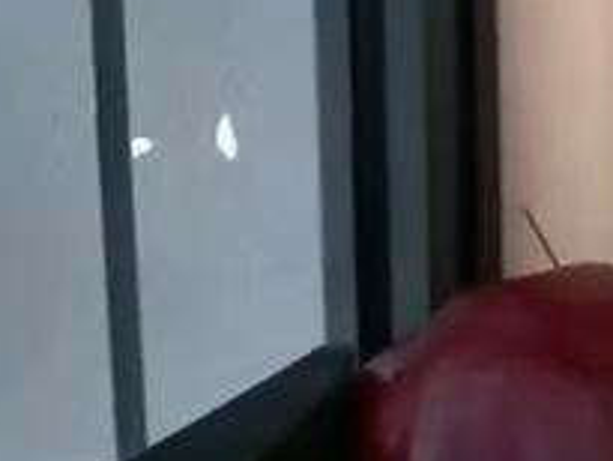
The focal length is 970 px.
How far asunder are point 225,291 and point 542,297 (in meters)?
1.351

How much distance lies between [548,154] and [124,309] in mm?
1478

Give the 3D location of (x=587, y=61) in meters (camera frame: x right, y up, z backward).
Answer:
(0.039, 0.024, -0.130)

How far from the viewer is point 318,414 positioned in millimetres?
91

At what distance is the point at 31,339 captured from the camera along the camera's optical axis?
5.683ft

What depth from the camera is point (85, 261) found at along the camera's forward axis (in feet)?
5.337

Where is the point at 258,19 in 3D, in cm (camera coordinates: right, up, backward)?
(-5.7, 28.1, -135.0)

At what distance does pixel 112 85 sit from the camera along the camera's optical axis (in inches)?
61.22

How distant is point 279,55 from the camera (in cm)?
132.9

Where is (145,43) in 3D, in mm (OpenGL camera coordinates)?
(-222, 271, -1504)

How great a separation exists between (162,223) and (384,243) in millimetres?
1374

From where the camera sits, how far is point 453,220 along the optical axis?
13.9 centimetres

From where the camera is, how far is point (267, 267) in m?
1.369

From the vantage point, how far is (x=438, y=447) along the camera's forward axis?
0.079 metres

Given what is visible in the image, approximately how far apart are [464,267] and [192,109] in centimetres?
132.8

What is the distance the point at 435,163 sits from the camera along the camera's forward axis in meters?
0.137
